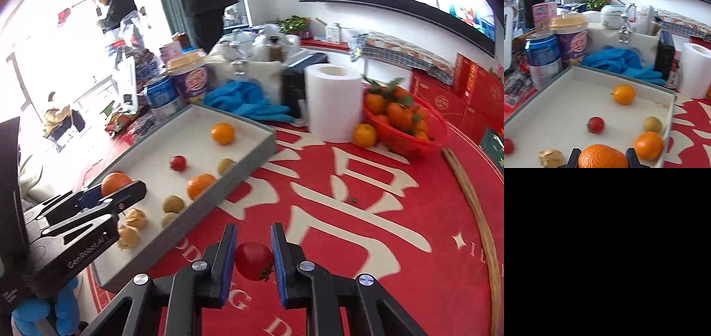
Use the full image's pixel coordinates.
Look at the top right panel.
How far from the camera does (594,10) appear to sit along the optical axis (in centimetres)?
174.3

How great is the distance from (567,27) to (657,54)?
0.190m

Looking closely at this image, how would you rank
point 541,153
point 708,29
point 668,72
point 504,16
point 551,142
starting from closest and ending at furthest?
point 541,153
point 551,142
point 504,16
point 668,72
point 708,29

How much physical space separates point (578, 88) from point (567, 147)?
0.134 meters

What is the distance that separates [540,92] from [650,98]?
191mm

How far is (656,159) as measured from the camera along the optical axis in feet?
0.561

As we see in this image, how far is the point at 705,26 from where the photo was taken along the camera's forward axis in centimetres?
142.4

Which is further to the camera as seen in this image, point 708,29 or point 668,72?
point 708,29

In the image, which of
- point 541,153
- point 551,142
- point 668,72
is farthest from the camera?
point 668,72

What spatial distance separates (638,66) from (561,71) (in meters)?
0.158

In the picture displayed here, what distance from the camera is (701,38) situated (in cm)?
137.6

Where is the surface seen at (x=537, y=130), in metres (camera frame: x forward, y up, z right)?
(0.213, -0.067, -0.105)

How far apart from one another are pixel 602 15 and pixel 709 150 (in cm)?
32.4

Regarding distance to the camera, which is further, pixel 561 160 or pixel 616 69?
pixel 616 69

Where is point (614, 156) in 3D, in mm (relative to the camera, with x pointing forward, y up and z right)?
(89, -45, 5)

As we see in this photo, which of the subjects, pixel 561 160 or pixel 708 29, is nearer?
pixel 561 160

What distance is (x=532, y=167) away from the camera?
0.162m

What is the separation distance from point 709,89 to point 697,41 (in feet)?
4.368

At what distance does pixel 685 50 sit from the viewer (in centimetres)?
28.1

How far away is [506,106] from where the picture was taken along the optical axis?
24.9cm

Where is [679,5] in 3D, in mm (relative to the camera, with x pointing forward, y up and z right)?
(1543, 956, 827)

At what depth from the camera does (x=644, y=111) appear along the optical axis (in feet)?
0.843

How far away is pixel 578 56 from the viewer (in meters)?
0.319
